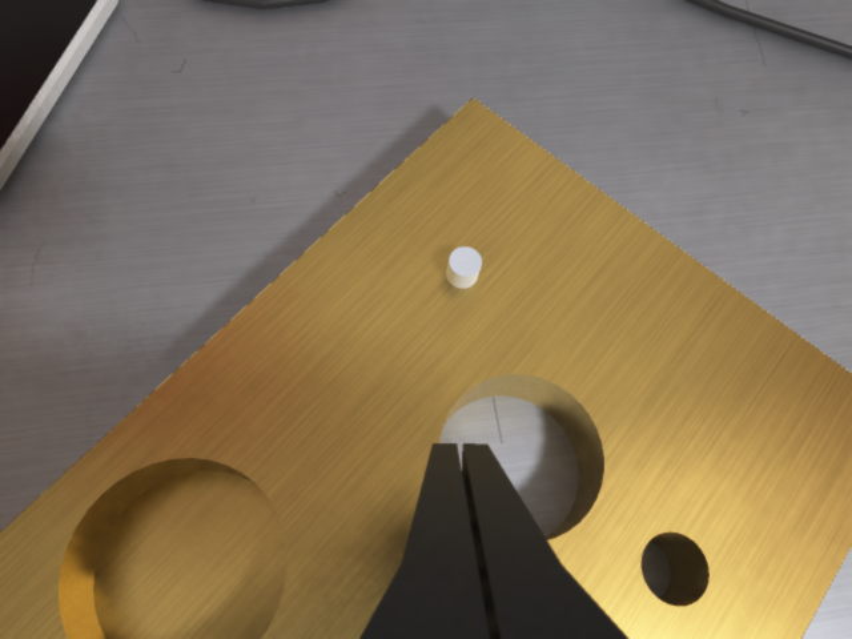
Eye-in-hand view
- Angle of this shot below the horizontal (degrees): 68 deg
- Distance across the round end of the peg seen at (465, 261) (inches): 0.4 in
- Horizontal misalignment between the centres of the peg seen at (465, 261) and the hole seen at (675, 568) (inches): 3.8 in
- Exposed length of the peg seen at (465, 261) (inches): 0.3 in
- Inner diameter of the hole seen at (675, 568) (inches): 0.7 in
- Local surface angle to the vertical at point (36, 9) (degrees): 90 deg
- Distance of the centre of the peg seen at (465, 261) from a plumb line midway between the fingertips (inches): 2.6 in
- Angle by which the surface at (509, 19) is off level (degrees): 0 deg
